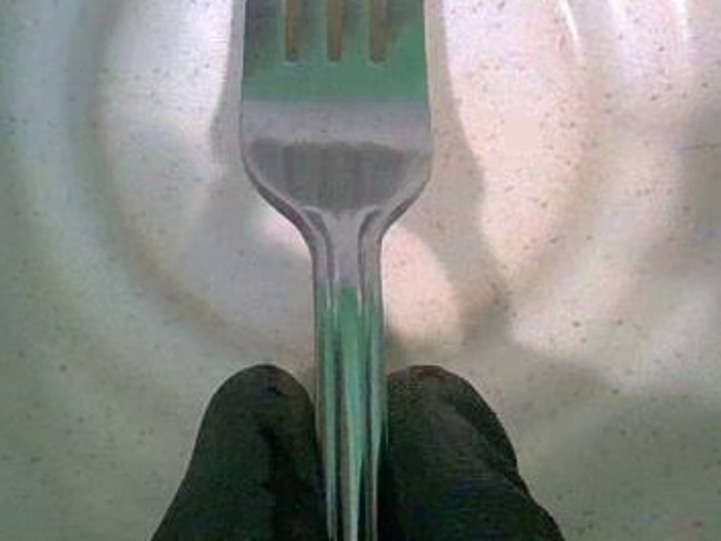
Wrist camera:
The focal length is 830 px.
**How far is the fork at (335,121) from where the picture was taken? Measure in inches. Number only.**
4.0

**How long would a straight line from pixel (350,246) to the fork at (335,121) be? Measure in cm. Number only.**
1.6

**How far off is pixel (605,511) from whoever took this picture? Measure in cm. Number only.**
11.1

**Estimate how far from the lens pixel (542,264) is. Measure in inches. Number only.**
4.9

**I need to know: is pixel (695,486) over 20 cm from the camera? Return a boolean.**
False

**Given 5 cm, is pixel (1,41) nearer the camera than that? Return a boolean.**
False

